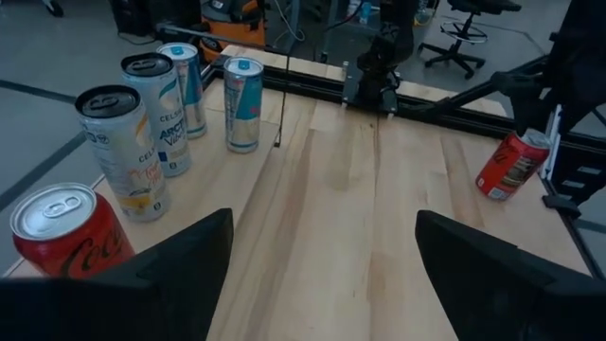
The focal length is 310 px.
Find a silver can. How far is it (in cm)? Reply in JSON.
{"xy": [110, 107], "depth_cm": 27.8}
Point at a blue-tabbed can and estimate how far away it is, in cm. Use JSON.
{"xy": [242, 75], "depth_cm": 39.1}
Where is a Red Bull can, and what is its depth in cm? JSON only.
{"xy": [182, 51], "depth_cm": 41.0}
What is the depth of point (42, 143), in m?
1.648
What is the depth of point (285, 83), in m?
0.710
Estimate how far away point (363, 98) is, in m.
0.696
